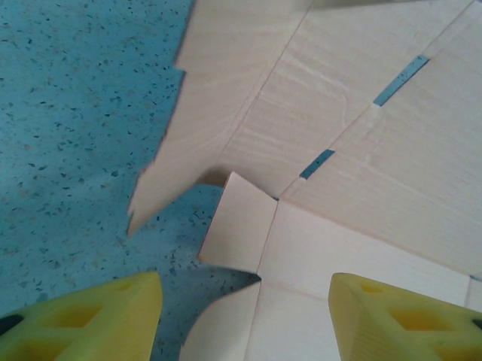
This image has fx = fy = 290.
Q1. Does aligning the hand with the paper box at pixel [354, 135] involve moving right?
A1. yes

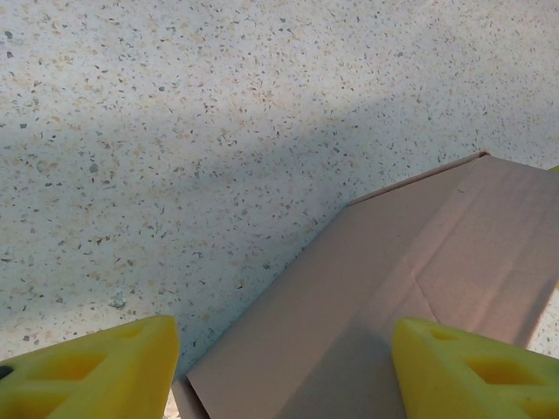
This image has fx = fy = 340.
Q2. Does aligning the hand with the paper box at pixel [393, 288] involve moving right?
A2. yes

